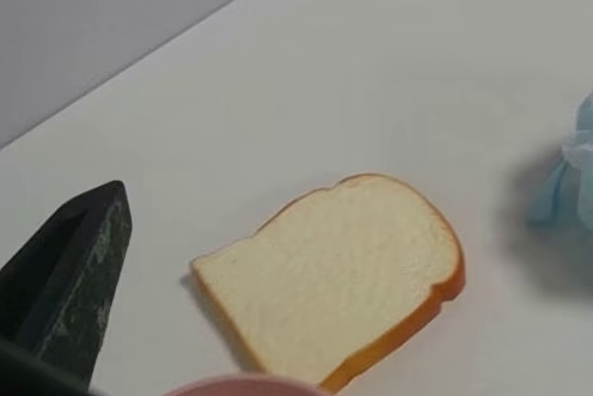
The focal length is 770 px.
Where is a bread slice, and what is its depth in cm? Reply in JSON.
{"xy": [322, 291], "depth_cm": 42.2}
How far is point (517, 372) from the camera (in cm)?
40.4
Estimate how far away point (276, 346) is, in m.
0.406
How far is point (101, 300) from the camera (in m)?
0.107
